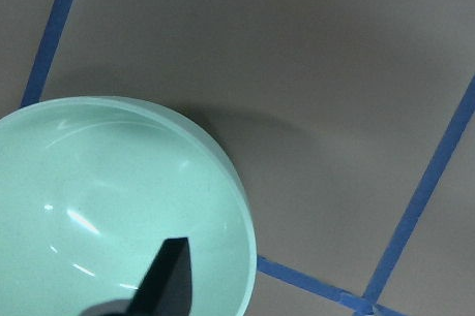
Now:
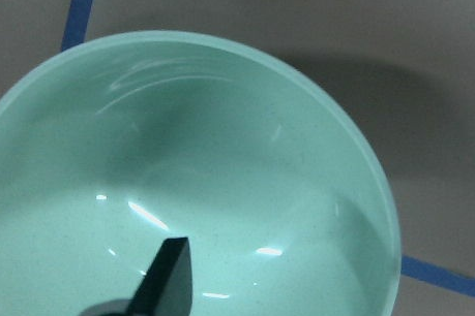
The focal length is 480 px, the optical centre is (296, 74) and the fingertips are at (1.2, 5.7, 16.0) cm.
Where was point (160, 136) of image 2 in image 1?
[98, 162]
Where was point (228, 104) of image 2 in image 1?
[153, 142]
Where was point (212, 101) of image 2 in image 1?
[141, 139]
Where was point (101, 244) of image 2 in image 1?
[46, 242]
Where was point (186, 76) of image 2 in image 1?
[123, 121]
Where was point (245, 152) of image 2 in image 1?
[165, 178]
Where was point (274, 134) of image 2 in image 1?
[185, 170]
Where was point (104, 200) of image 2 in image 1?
[50, 209]
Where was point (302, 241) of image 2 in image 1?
[202, 250]
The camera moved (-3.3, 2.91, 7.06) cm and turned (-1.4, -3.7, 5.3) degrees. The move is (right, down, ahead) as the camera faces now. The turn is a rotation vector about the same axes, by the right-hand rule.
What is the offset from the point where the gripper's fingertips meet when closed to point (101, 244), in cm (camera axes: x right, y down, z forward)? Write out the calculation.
Same point in image 1: (46, 242)
Lens distortion: small
Without the rotation = (46, 242) rotated by (1.4, 3.7, -5.3) degrees = (101, 244)
Shift in x = 101 - 101 = 0 px, too small to triangulate
Depth ≈ 20.4 cm
Right of the camera = (x - centre x) · depth / focal length = (101 - 296) · 20.4 / 480 = -8.3 cm
Down from the camera = (y - centre y) · depth / focal length = (244 - 74) · 20.4 / 480 = 7.2 cm
Offset = (right, down, depth) - fingertips = (-8.3, 7.2, 20.4) - (1.2, 5.7, 16.0) = (-9.5, 1.5, 4.4) cm
Would closing now pinch that exact spot? no
